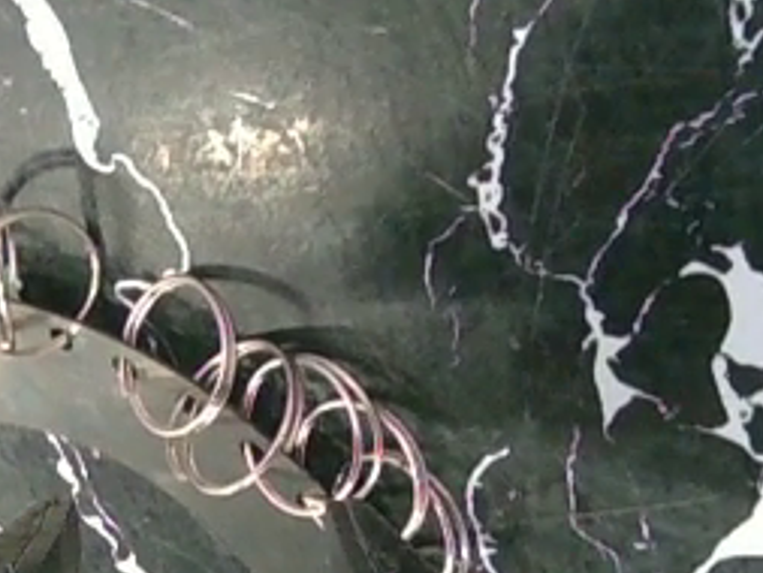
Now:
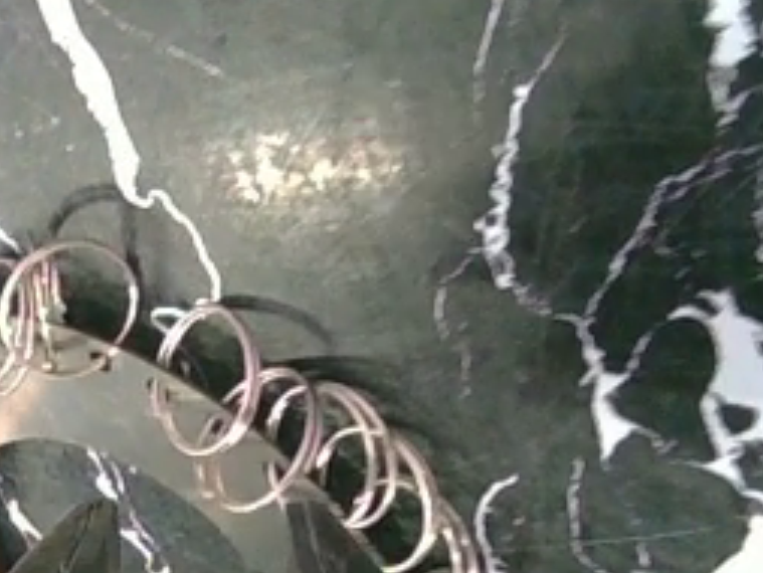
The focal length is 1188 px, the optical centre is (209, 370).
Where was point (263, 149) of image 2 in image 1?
[236, 106]
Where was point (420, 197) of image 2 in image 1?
[407, 153]
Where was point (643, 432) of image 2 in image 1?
[646, 398]
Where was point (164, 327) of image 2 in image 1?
[129, 301]
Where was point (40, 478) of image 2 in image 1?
out of view
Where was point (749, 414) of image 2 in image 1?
[761, 375]
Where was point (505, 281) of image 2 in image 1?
[500, 241]
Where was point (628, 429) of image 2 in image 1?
[631, 395]
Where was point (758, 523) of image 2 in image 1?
out of view
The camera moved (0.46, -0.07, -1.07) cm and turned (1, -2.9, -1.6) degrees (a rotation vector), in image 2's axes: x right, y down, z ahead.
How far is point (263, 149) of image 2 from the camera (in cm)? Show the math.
Match in image 1: (236, 106)
Lens distortion: small
Corrected for the turn = (236, 106) rotated by (-1, 2.9, 1.6) degrees = (303, 129)
Shift in x = 303 - 263 = 40 px
Pixels from centre = 303 - 209 = 94 px
Depth = (focal length * move right - pixels from centre * move ahead) / shift = (1188 * 0.46 - 94 * (-1.07)) / 40 = (546.48 - (-100.58)) / 40 = 647.06 / 40 = 16.2 cm
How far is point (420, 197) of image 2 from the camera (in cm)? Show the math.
Match in image 1: (407, 153)
Lens distortion: small
Corrected for the turn = (407, 153) rotated by (-1, 2.9, 1.6) degrees = (474, 179)
Shift in x = 474 - 420 = 54 px
Pixels from centre = 474 - 209 = 265 px
Depth = (focal length * move right - pixels from centre * move ahead) / shift = (1188 * 0.46 - 265 * (-1.07)) / 54 = (546.48 - (-283.55)) / 54 = 830.03 / 54 = 15.4 cm
